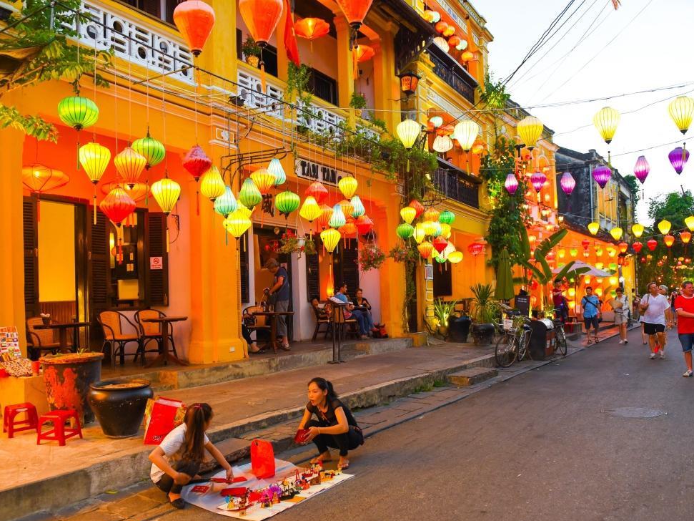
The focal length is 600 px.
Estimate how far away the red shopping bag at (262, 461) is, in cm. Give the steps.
Edge pixels: (261, 438), (263, 478)
Physical size: about 37.7 cm
Apparent size = sqrt((263 - 261)^2 + (478 - 438)^2) = 40 px
Distance = focal length * physical size / apparent size = 600 * 37.7 / 40 = 565.5 cm
